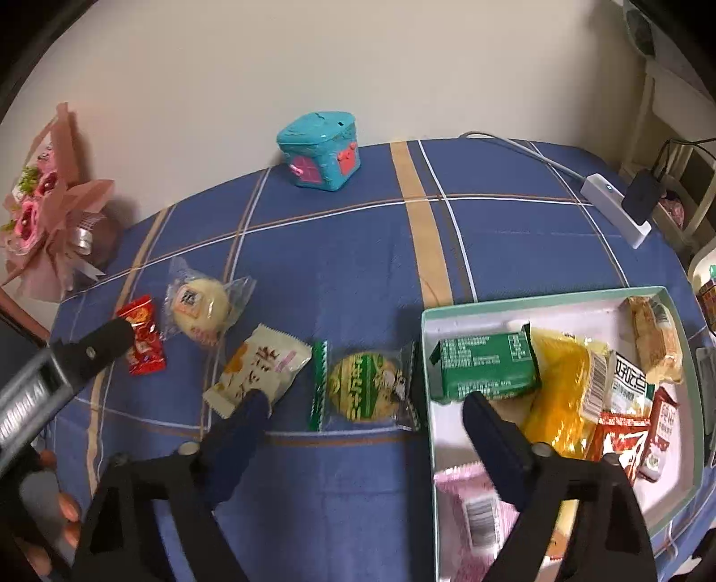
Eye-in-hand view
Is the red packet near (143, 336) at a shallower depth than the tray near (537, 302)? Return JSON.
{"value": false}
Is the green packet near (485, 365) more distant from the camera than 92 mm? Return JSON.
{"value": true}
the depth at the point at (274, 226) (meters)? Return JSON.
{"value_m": 0.301}
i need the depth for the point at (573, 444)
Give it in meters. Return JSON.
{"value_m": 0.119}
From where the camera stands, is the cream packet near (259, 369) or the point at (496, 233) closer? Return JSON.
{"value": "cream packet near (259, 369)"}
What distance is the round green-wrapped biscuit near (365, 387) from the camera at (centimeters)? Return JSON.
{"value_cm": 18.2}
